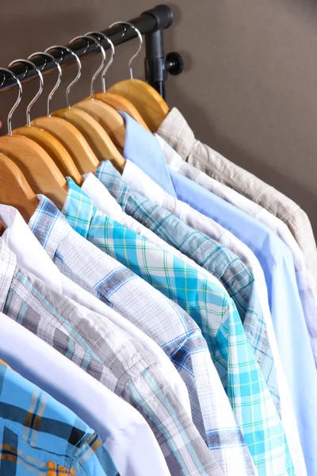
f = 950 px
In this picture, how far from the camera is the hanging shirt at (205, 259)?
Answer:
1.28 m
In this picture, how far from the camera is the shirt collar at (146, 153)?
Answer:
1.43 m
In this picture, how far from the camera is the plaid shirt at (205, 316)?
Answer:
1.22 m
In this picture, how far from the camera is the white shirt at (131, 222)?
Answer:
1.31 m
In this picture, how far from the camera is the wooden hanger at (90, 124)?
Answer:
1.40 m
